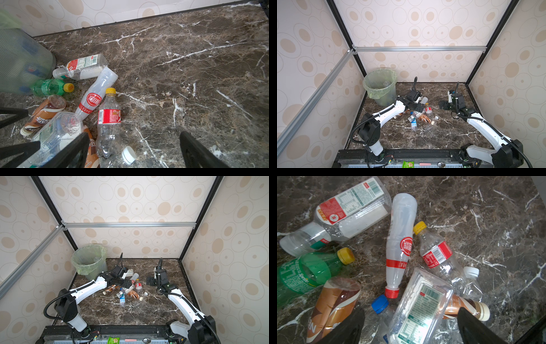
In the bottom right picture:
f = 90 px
Tell me the horizontal and vertical moves to align the end effector with the green plastic bottle at (x=303, y=271). Round it.
Left 0.17 m, up 0.01 m
How far in front of the tool tip does the green plastic bottle at (x=303, y=271) sit along the gripper's pointing direction, ignoring sideways offset? Round it.
0.06 m
